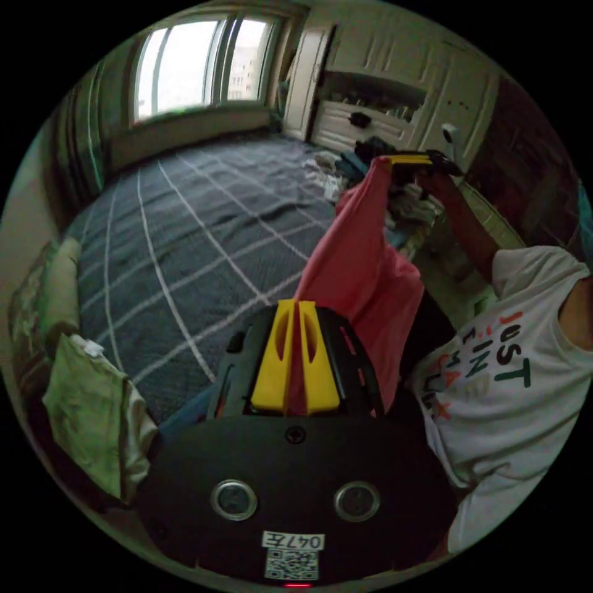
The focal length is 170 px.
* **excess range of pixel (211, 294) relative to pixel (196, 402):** 5 inches.
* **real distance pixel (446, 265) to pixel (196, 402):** 95 inches.
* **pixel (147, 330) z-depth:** 11 inches.
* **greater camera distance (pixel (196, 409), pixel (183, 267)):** Pixel (183, 267).
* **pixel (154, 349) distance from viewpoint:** 11 inches.
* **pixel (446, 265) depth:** 63 inches.
